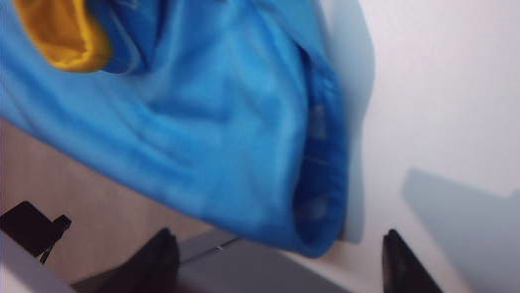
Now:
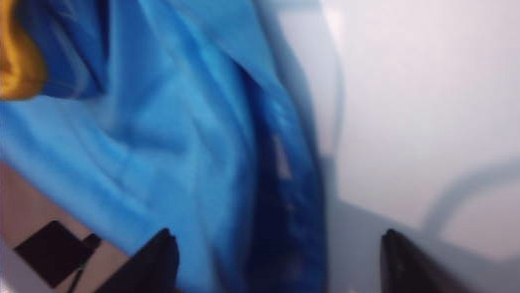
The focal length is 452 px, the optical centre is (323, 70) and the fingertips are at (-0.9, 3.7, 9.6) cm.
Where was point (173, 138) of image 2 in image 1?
[217, 109]
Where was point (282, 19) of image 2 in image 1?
[326, 14]
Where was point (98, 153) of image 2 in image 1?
[136, 123]
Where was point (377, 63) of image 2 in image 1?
[398, 54]
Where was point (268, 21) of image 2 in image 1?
[319, 16]
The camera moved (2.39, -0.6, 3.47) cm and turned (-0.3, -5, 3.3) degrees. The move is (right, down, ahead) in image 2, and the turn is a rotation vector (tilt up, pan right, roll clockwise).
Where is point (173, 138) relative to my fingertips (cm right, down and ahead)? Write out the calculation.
Same point in image 1: (217, 109)
Lens distortion: small
Without the rotation = (217, 109) rotated by (0.3, 5, -3.3) degrees = (260, 111)
Disparity in x = 260 − 173 = 87 px
Pixels from centre = 260 − 323 = -63 px
Depth = (focal length × move right − pixels from centre × move ahead) / disparity = (452 × 2.39 − (-63) × 3.47) / 87 = (1080.28 − (-218.61)) / 87 = 1298.89 / 87 = 14.9 cm
Right of the camera = (x − centre x) × depth / focal length = (173 − 323) × 14.9 / 452 = -4.9 cm
Down from the camera = (y − centre y) × depth / focal length = (138 − 70) × 14.9 / 452 = 2.2 cm
Offset = (right, down, depth) − fingertips = (-4.9, 2.2, 14.9) − (-0.9, 3.7, 9.6) = (-4.0, -1.5, 5.3) cm
If I closed now, would that point be between the fingertips? no
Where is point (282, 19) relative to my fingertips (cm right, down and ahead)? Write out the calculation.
Same point in image 1: (326, 14)
Lens distortion: small
Without the rotation = (326, 14) rotated by (0.3, 5, -3.3) degrees = (362, 10)
Disparity in x = 362 − 282 = 80 px
Pixels from centre = 362 − 323 = 39 px
Depth = (focal length × move right − pixels from centre × move ahead) / disparity = (452 × 2.39 − 39 × 3.47) / 80 = (1080.28 − 135.33) / 80 = 944.95 / 80 = 11.8 cm
Right of the camera = (x − centre x) × depth / focal length = (282 − 323) × 11.8 / 452 = -1.1 cm
Down from the camera = (y − centre y) × depth / focal length = (19 − 70) × 11.8 / 452 = -1.3 cm
Offset = (right, down, depth) − fingertips = (-1.1, -1.3, 11.8) − (-0.9, 3.7, 9.6) = (-0.2, -5.0, 2.2) cm
If I closed now, would that point be between the fingertips? no
